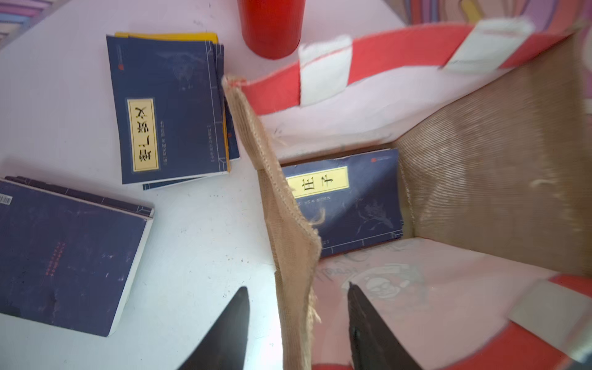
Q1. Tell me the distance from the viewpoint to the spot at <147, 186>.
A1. That's 315 mm.

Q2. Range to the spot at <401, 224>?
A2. The depth is 348 mm.

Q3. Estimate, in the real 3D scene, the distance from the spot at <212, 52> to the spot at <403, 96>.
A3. About 271 mm, straight-line.

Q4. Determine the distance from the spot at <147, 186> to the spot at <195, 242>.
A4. Roughly 108 mm in a straight line.

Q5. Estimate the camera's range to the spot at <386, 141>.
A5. Maybe 357 mm.

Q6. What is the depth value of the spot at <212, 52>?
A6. The camera is 306 mm from the spot at <212, 52>.

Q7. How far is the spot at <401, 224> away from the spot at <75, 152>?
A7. Roughly 528 mm.

